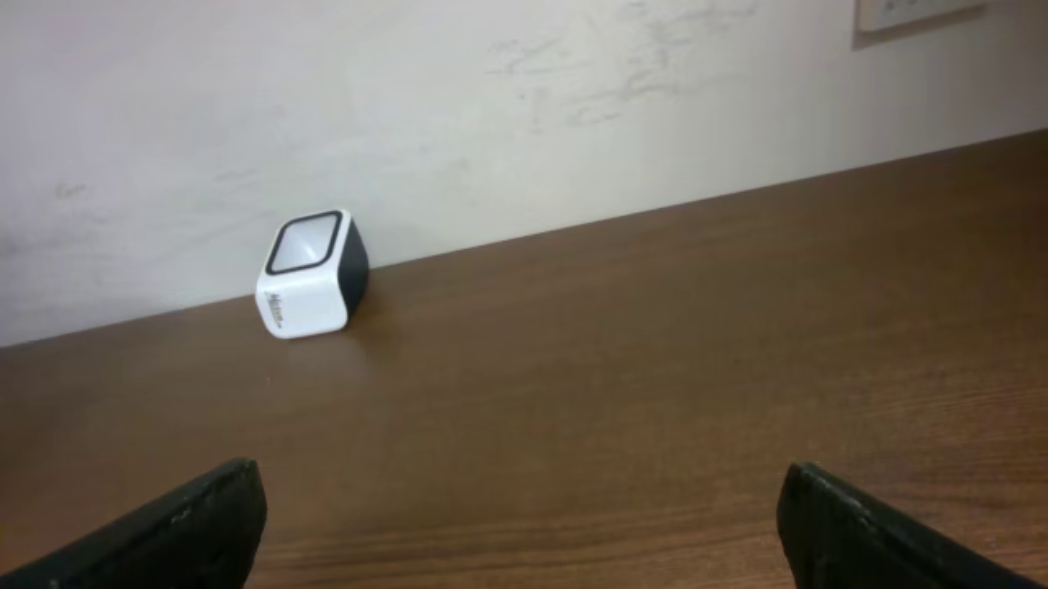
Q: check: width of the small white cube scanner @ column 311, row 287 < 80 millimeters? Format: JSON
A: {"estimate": false}
